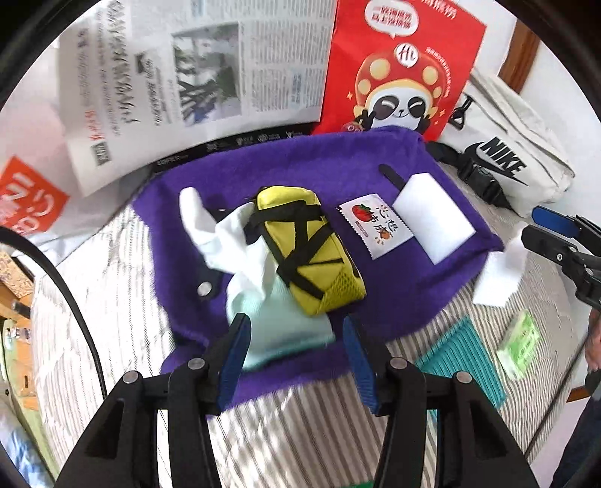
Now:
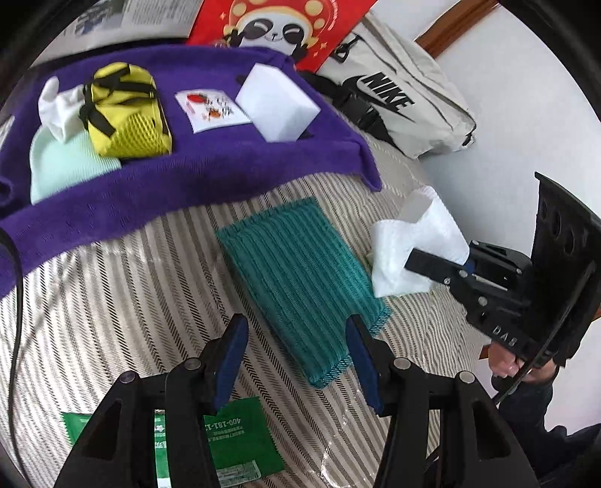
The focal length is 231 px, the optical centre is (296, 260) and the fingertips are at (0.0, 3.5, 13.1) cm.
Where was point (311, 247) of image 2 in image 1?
[469, 368]
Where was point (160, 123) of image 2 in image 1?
[350, 265]
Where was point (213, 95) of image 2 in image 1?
[374, 206]
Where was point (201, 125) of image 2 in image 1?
[377, 250]
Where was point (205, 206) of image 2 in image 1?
[396, 340]
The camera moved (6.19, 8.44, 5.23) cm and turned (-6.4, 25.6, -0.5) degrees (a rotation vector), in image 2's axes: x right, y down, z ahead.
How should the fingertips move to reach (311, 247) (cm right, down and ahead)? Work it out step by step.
Match in image 1: (469, 368)
Lens distortion: too large to triangulate
Depth ~ 15.7 cm
Right of the camera = (x - centre x) * depth / focal length = (311 - 296) * 15.7 / 231 = 1.0 cm
Down from the camera = (y - centre y) * depth / focal length = (247 - 260) * 15.7 / 231 = -0.9 cm
Offset = (right, down, depth) - fingertips = (1.0, -0.9, 15.7) - (0.0, 3.5, 13.1) = (1.0, -4.4, 2.6) cm
If I closed now, would that point be between the fingertips? no
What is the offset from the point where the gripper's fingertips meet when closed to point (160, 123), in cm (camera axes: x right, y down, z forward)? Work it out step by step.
Match in image 1: (350, 265)
Lens distortion: too large to triangulate
Depth ~ 12.8 cm
Right of the camera ~ -10.3 cm
Down from the camera ~ -10.3 cm
Offset = (right, down, depth) - fingertips = (-10.3, -10.3, 12.8) - (0.0, 3.5, 13.1) = (-10.3, -13.8, -0.3) cm
If I closed now, would that point be between the fingertips? no
